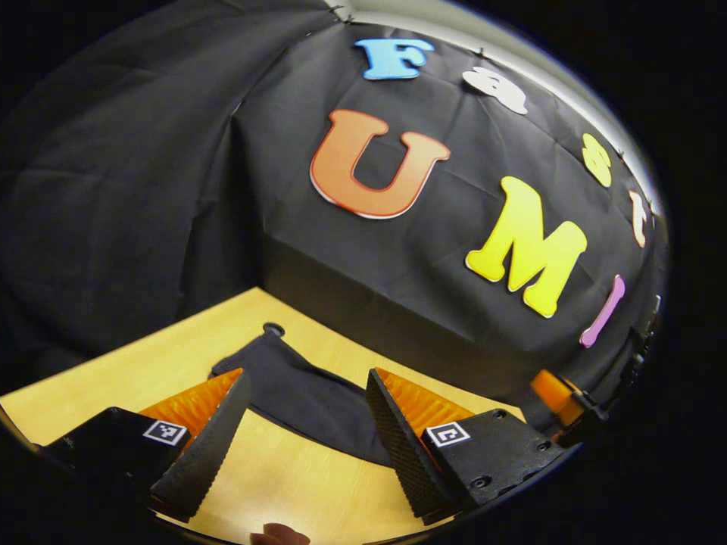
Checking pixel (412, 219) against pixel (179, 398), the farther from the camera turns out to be pixel (412, 219).
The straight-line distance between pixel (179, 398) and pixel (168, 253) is twenty-seven inches.
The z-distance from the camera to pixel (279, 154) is twenty-three inches.
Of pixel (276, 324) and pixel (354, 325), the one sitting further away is pixel (354, 325).
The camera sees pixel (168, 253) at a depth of twenty-one inches.
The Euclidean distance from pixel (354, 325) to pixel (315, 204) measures sixteen inches.
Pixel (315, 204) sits twenty-four inches from the camera.
